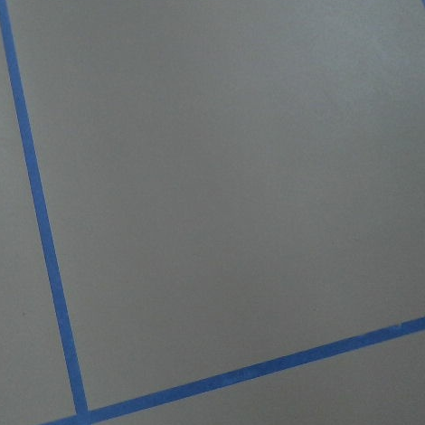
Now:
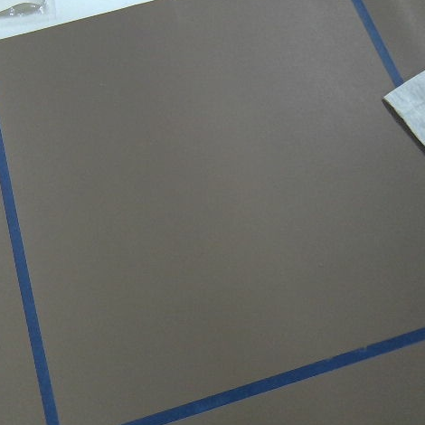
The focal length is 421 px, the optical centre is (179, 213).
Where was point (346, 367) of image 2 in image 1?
[379, 344]
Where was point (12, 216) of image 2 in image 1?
[35, 179]
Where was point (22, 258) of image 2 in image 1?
[45, 223]
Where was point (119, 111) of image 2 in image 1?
[147, 70]
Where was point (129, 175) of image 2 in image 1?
[157, 139]
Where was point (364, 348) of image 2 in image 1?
[399, 325]
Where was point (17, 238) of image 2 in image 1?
[41, 202]
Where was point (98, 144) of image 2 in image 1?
[124, 105]
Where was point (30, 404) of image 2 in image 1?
[55, 371]
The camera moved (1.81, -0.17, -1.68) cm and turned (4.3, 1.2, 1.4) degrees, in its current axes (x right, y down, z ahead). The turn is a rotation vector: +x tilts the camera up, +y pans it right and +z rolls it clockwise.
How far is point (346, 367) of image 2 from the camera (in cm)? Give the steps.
In image 1: (379, 344)
Lens distortion: small
With the camera's turn undone = (379, 344) rotated by (-4.3, -1.2, -1.4) degrees = (377, 373)
Disparity in x = 377 - 346 = 31 px
Pixels from centre = 377 - 179 = 198 px
Depth = (focal length * move right - pixels from centre * move ahead) / disparity = (421 * 1.81 - 198 * (-1.68)) / 31 = (762.01 - (-332.64)) / 31 = 1094.65 / 31 = 35.3 cm
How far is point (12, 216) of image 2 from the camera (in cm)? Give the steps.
In image 1: (35, 179)
Lens distortion: small
With the camera's turn undone = (35, 179) rotated by (-4.3, -1.2, -1.4) degrees = (25, 214)
Disparity in x = 25 - 12 = 13 px
Pixels from centre = 25 - 179 = -154 px
Depth = (focal length * move right - pixels from centre * move ahead) / disparity = (421 * 1.81 - (-154) * (-1.68)) / 13 = (762.01 - 258.72) / 13 = 503.29 / 13 = 38.7 cm
